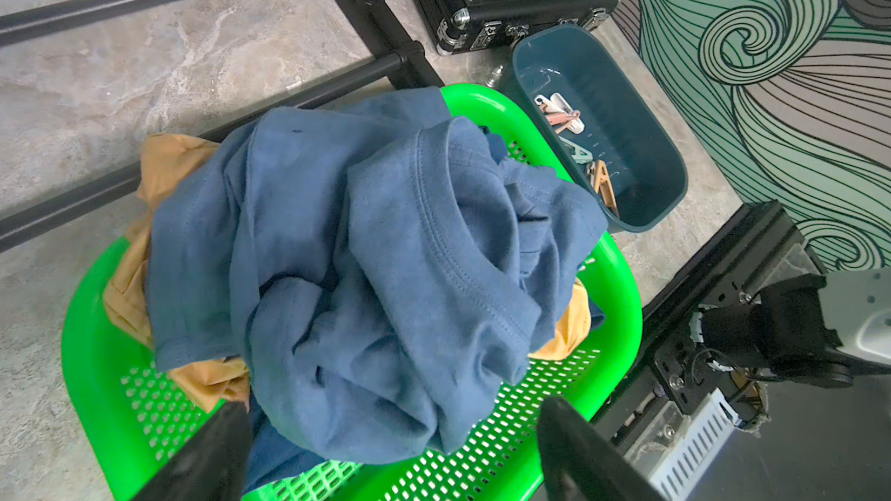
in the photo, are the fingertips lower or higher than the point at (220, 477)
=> Higher.
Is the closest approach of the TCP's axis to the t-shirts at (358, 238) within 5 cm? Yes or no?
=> Yes.
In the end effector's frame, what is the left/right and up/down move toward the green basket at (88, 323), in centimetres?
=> Left by 17.0 cm / down by 5.9 cm.
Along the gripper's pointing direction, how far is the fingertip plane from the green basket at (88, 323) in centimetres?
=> 9.1 cm.
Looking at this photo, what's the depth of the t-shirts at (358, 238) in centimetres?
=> 19.2 cm.
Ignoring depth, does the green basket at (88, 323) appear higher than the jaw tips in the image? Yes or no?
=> Yes.
